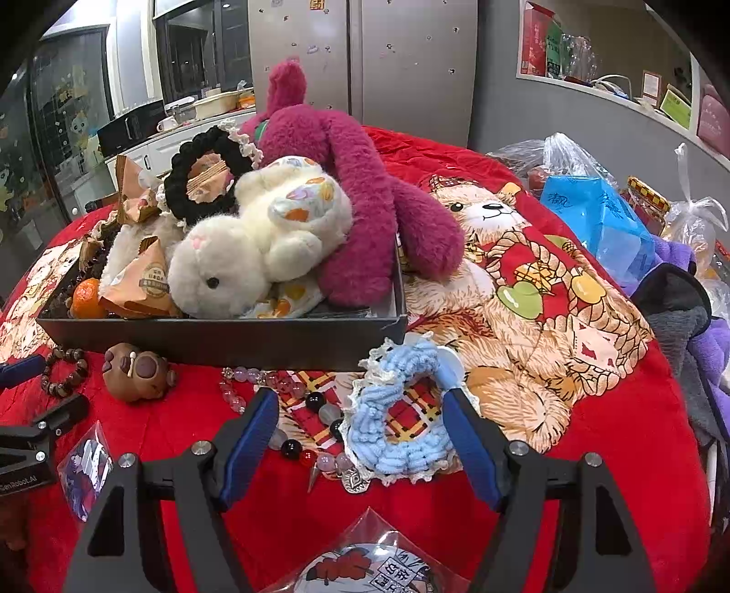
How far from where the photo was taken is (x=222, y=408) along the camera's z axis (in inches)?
4.99

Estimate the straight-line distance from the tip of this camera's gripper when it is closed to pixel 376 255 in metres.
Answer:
0.069

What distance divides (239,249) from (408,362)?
9.0cm

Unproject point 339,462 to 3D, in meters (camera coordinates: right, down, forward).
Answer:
(-0.009, 0.063, 0.108)

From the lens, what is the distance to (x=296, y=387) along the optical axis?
0.135 metres

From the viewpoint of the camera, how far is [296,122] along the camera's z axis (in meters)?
0.150

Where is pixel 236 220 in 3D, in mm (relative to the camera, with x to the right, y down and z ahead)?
(-60, -46, 121)

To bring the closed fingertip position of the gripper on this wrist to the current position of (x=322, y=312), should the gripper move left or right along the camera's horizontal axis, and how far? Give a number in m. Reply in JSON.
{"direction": "left", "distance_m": 0.022}

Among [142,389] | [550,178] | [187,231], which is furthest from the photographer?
[550,178]

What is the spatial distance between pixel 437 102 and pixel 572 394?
46.49 inches

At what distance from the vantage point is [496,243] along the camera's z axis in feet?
0.676

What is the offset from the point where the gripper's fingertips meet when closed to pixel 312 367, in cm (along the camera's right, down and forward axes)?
(-2.5, -1.0, 0.9)

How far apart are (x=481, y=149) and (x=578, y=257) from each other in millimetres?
1080

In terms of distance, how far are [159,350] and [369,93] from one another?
3.770 ft

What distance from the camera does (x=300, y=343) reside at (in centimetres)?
12.3

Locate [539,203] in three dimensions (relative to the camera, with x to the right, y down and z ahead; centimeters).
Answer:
(20.2, -12.5, 25.0)

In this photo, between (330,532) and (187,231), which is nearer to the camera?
(330,532)

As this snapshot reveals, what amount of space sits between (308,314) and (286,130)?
12.1 centimetres

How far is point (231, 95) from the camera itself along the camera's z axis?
1.195 m

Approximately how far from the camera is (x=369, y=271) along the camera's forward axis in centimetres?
14.4

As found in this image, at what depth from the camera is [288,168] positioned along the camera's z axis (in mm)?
132

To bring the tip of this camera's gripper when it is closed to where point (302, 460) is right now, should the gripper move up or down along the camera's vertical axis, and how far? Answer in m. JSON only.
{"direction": "down", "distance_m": 0.028}

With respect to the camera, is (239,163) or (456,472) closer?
(456,472)

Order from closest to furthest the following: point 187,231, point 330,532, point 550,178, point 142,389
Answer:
point 330,532
point 142,389
point 187,231
point 550,178

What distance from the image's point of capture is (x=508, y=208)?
0.722 feet

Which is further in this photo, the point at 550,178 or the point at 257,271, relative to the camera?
the point at 550,178

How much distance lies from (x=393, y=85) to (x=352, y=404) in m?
1.177
